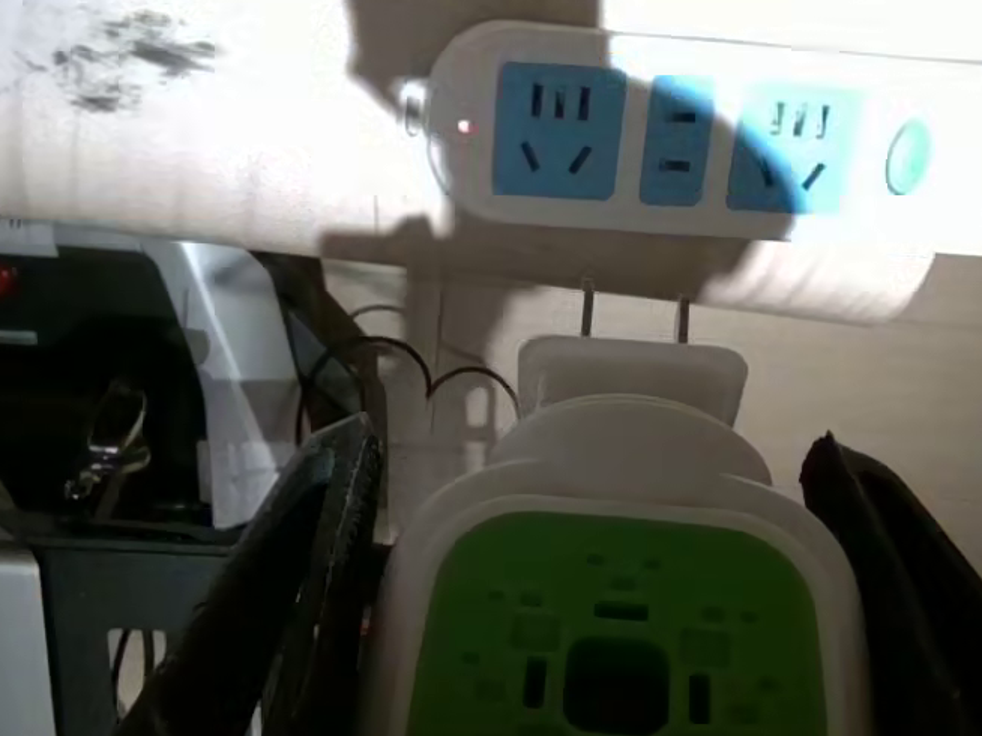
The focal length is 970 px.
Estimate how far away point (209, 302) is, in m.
0.852
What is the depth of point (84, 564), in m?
0.431
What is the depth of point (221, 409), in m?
0.899
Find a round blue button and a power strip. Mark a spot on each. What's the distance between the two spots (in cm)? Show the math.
Round blue button: at (906, 167), depth ≈ 27.4 cm
Power strip: at (640, 132), depth ≈ 26.9 cm
Difference across the image ≈ 7.7 cm
Depth difference = 27.4 - 26.9 = 0.5 cm
Straight-line distance = √(difference across the image² + depth difference²) = √(7.7² + 0.5²) = 7.7 cm
